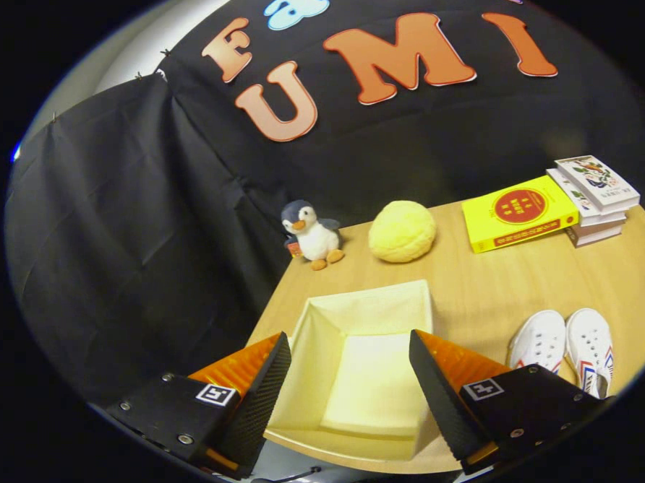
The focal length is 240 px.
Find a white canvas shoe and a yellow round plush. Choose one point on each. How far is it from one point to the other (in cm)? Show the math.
White canvas shoe: at (532, 343), depth ~ 24.0 cm
Yellow round plush: at (400, 236), depth ~ 51.8 cm
Difference in the image plane ~ 24.5 cm
Depth difference = 51.8 - 24.0 = 27.8 cm
Total distance = sqrt(difference in the image plane**2 + depth difference**2) = sqrt(24.5**2 + 27.8**2) = 37.1 cm
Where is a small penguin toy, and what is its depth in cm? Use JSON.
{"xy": [314, 231], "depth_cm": 66.8}
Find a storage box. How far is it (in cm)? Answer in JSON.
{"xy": [353, 406], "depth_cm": 30.5}
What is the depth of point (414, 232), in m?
0.51
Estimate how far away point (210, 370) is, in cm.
8.7
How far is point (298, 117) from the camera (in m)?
0.69
